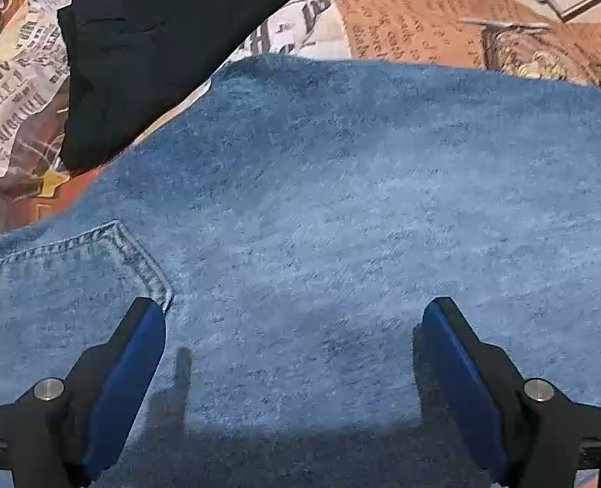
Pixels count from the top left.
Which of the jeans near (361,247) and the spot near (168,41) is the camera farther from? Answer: the spot near (168,41)
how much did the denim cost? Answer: i can't tell what it cost from a photo.
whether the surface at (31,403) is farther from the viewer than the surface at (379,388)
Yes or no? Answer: no
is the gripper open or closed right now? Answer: it's open, with its two fingers spread well apart.
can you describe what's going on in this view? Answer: a gripper with two dark fingers is over a piece of blue denim that fills most of the view, with a stitched pocket on the left. some black fabric sits at the upper left, and the surface underneath is covered in a printed, newspaper-like pattern in orange, white and black.
